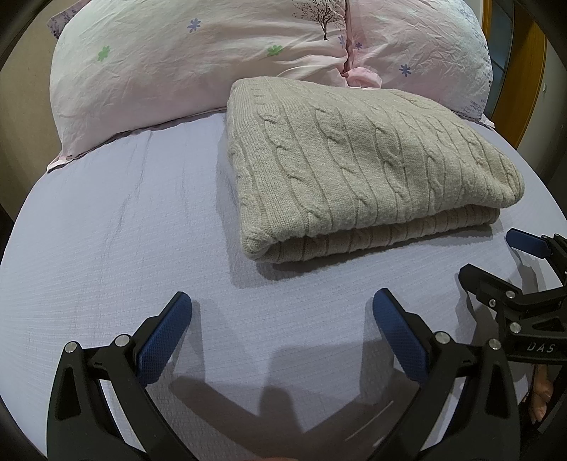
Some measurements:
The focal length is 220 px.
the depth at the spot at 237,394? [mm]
84 millimeters.
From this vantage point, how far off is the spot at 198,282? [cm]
12.0 centimeters.
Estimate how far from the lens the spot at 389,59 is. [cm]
25.7 centimeters.
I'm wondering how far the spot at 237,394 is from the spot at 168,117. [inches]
12.7 inches.
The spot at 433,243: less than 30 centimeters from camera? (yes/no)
Yes.
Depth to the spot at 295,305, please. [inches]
4.4 inches.
